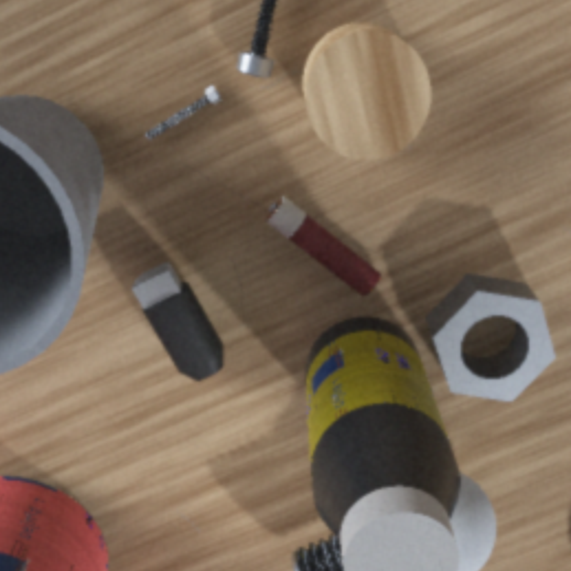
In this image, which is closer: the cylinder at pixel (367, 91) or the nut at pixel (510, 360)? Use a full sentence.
The nearer to the camera, of the cylinder at pixel (367, 91) and the nut at pixel (510, 360), is the cylinder.

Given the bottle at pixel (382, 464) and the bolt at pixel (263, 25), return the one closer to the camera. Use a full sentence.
Between the bolt at pixel (263, 25) and the bottle at pixel (382, 464), the nearer to the camera turns out to be the bottle.

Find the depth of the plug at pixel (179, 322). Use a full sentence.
The range from the camera to the plug at pixel (179, 322) is 340 mm.

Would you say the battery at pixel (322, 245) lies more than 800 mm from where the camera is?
No.

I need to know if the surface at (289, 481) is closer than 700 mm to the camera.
Yes.

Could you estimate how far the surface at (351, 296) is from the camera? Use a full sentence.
The estimated depth of the surface at (351, 296) from the camera is 354 mm.

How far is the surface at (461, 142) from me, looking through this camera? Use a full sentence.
The camera sees the surface at (461, 142) at a depth of 337 mm.

